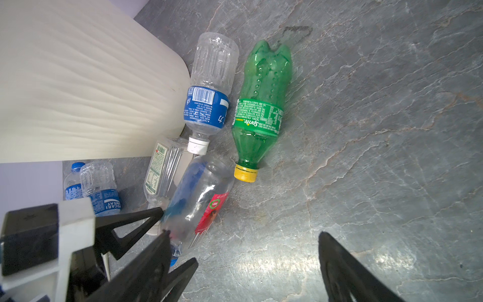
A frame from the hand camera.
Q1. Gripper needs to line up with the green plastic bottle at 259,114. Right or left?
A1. right

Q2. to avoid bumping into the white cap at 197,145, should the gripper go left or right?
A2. right

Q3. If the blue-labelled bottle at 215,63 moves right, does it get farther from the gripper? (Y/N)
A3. N

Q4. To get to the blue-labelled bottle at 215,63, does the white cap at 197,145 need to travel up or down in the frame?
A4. up

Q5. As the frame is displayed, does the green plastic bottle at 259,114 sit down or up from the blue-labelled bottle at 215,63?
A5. down

